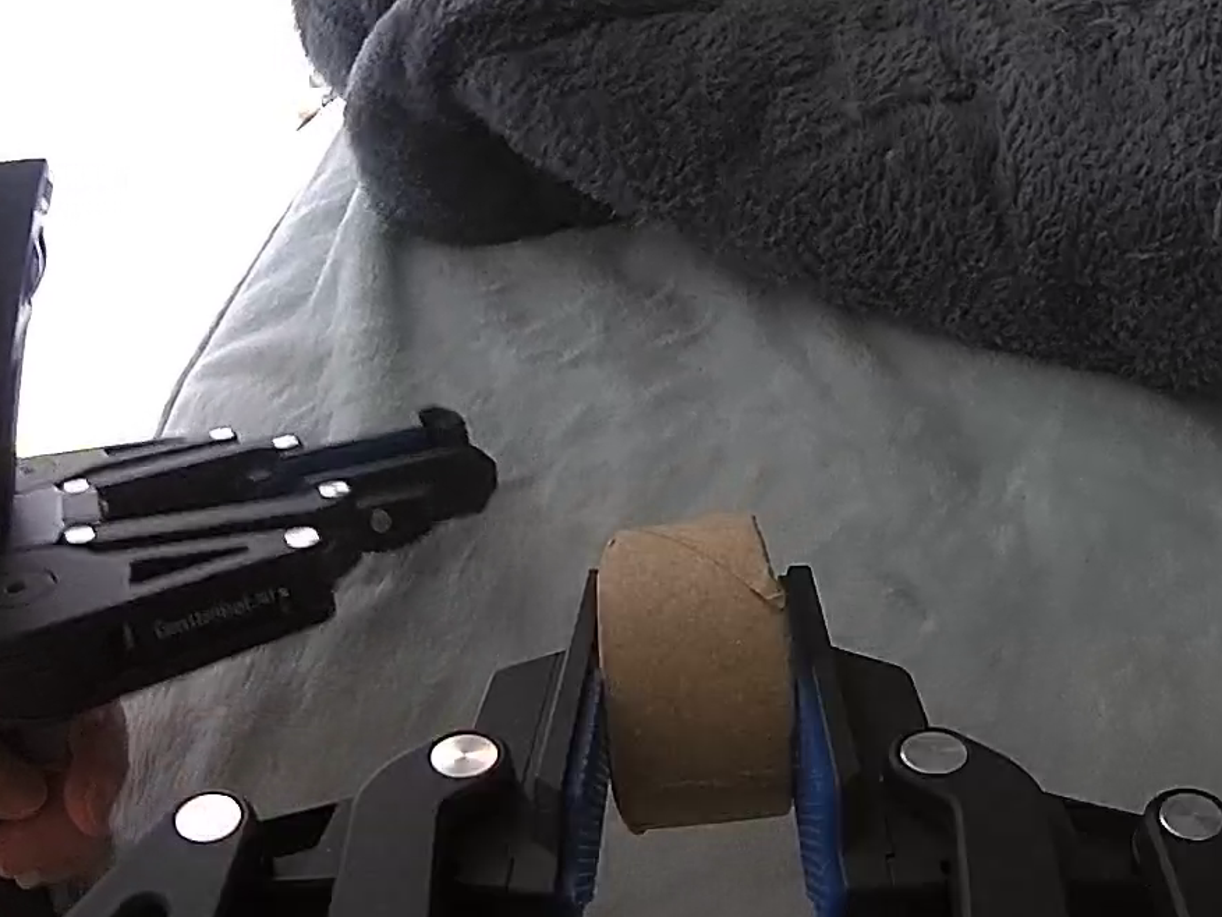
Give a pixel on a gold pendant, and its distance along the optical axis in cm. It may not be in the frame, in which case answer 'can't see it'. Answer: can't see it
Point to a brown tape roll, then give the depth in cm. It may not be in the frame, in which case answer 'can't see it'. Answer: (691, 669), 9.7 cm
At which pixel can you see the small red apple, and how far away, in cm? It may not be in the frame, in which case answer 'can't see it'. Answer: can't see it
